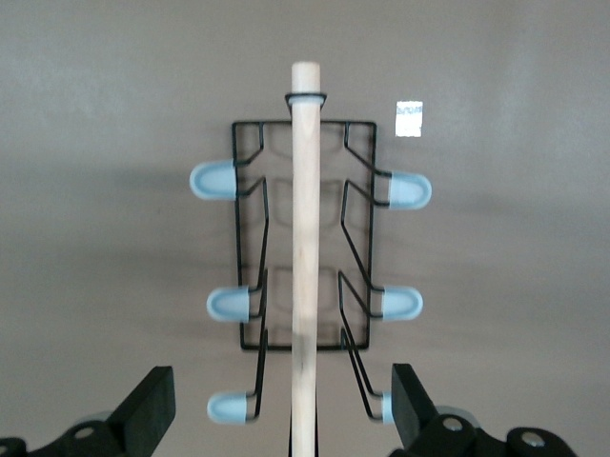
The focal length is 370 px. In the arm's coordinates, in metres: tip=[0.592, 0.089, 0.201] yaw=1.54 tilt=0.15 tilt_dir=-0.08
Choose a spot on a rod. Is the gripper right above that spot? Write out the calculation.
Rod: at (306, 71)
Spot straight below the gripper: (288, 337)
Offset right in the picture ~ 0.012 m
Offset up in the picture ~ 0.131 m
Picture right, in the arm's axes = (cos(yaw), sin(yaw)) = (cos(1.54), sin(1.54)) = (0.031, 1.000)
Picture up, in the arm's axes = (-sin(yaw), cos(yaw)) = (-1.000, 0.031)
Move = offset right * picture right + offset up * picture up = 0.012 * (0.031, 1.000) + 0.131 * (-1.000, 0.031) = (-0.131, 0.016) m
Goal = tip + move = (0.592, 0.089) + (-0.131, 0.016) = (0.461, 0.105) m
Length of the move = sqrt((-0.131)**2 + 0.016**2) = 0.132 m
Lined up (within 0.02 m)? 0.132 >= 0.02, so no
